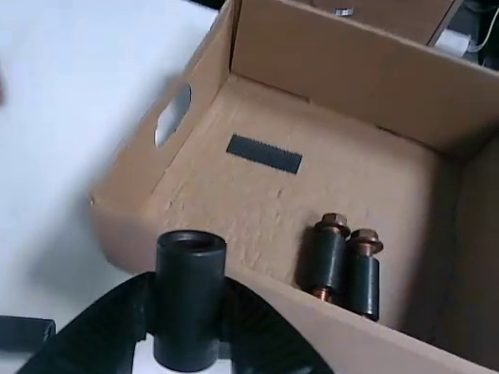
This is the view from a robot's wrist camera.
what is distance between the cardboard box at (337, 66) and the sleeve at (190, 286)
approx. 22.1 cm
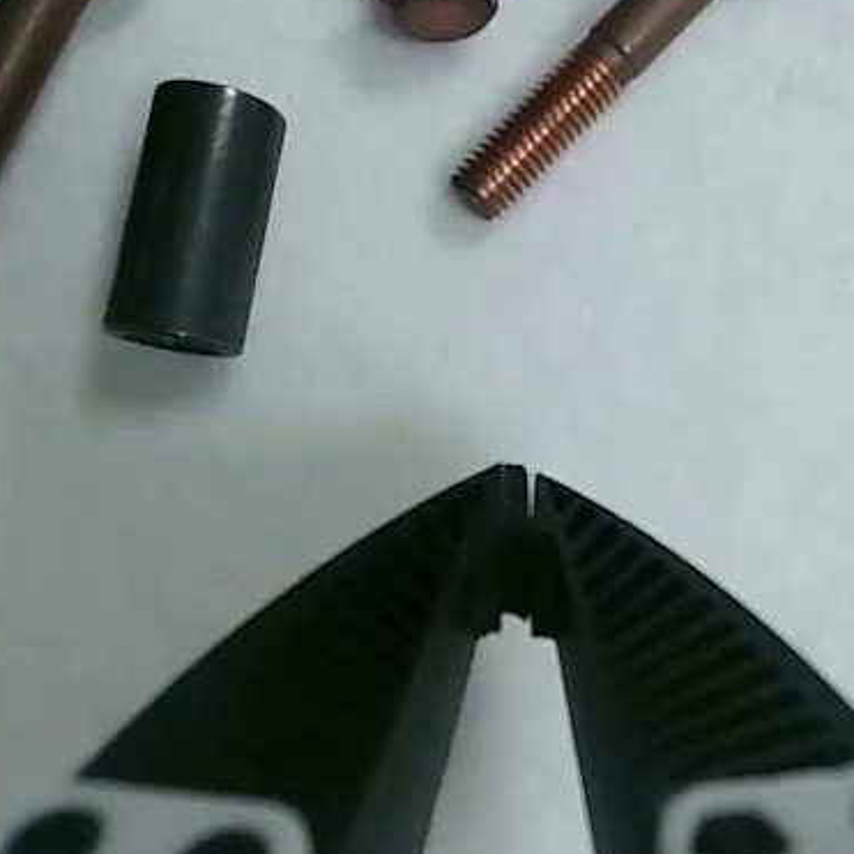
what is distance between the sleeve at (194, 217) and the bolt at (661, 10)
approx. 6.8 cm
